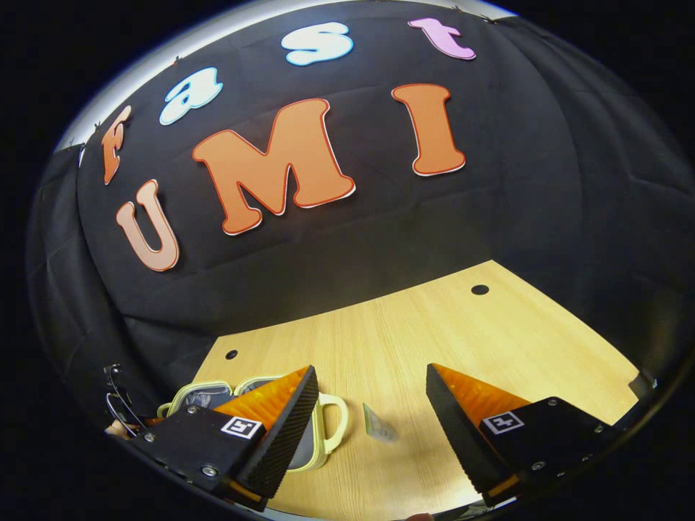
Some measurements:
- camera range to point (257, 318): 710 mm
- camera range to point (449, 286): 656 mm
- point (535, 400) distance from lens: 232 mm
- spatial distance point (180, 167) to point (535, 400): 974 mm
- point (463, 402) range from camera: 84 mm
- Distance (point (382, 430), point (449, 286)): 520 mm
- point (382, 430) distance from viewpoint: 253 mm
